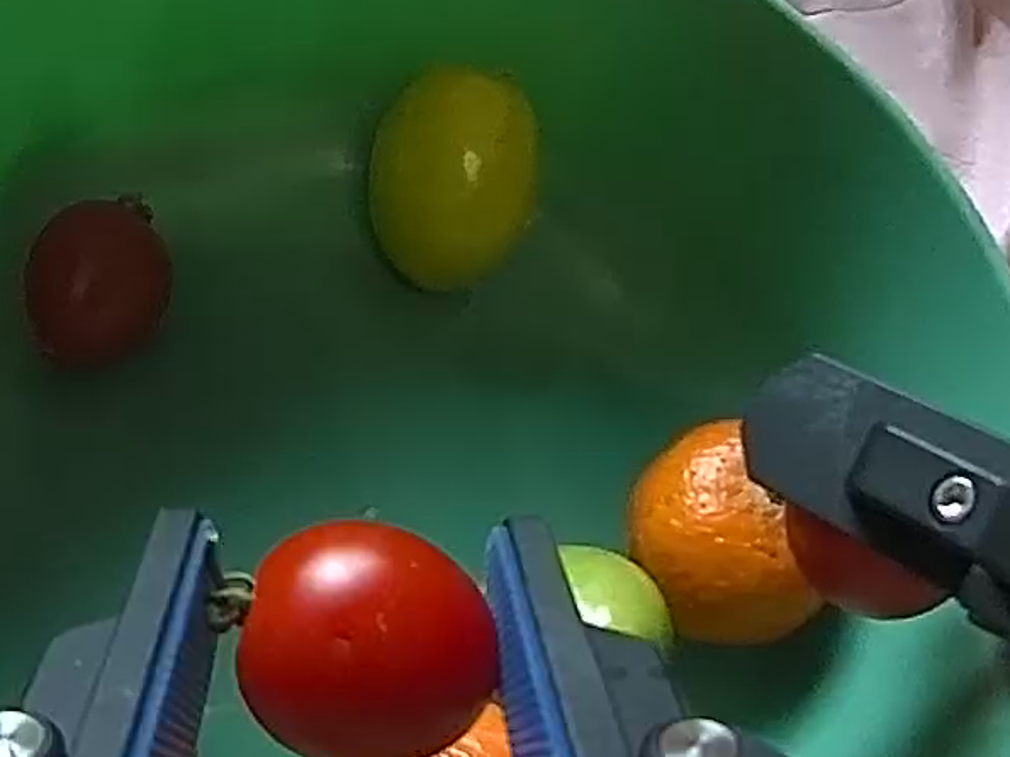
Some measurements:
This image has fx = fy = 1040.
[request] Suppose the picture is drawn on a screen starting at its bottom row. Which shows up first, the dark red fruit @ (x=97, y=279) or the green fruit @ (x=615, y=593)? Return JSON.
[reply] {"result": "the green fruit"}
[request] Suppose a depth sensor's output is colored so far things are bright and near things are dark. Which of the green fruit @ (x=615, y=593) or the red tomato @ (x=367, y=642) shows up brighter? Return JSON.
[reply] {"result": "the green fruit"}
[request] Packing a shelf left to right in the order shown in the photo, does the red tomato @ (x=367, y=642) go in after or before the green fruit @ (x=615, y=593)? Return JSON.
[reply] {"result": "before"}
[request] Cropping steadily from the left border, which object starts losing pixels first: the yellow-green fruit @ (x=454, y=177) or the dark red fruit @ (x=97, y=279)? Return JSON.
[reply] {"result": "the dark red fruit"}
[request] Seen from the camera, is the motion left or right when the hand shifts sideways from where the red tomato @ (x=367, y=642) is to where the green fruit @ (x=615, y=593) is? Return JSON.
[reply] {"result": "right"}
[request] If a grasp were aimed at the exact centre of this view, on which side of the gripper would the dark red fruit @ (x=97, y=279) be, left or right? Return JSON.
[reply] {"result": "left"}
